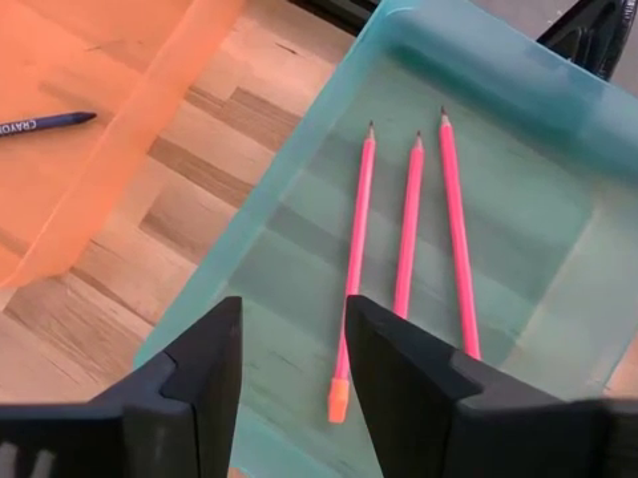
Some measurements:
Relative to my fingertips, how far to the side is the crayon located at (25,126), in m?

left 0.165

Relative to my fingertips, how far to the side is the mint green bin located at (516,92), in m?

right 0.142

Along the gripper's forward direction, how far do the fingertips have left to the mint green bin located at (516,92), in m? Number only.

0.173

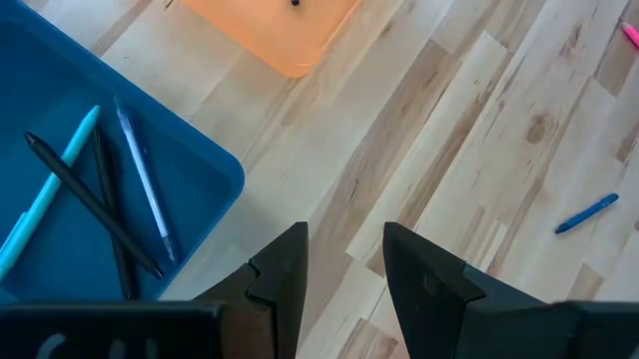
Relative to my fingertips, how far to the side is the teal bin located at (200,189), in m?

left 0.114

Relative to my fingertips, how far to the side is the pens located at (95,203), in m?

left 0.183

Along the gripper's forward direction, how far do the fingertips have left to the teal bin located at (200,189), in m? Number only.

0.159

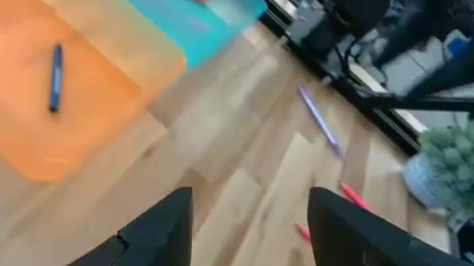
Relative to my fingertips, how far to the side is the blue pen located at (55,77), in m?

left 0.171

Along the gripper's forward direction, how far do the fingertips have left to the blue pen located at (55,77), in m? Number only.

0.262

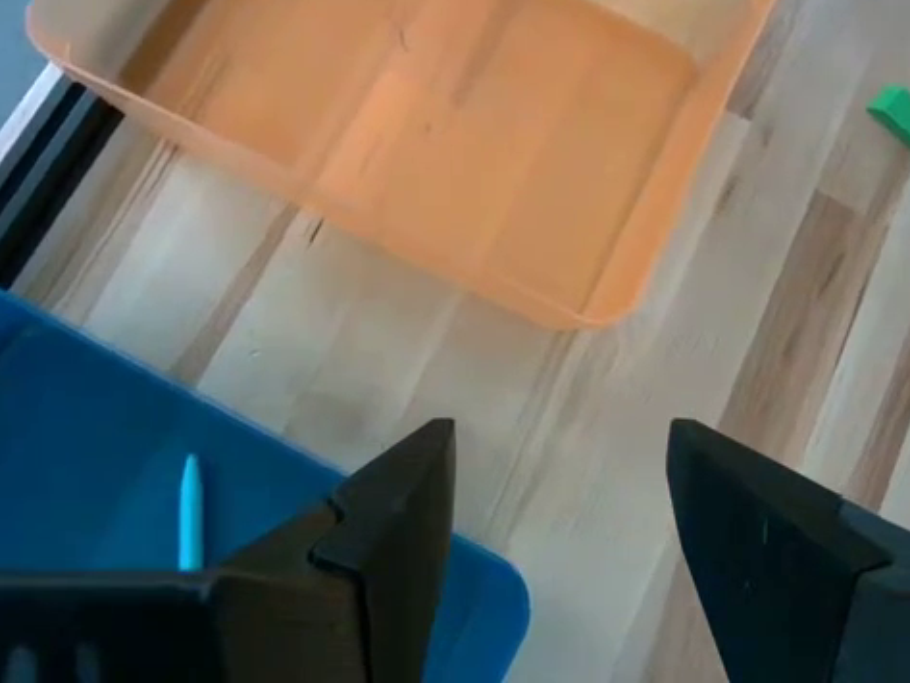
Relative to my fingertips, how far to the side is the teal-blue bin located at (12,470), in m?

left 0.227

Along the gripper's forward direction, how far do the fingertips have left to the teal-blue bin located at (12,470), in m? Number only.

0.133

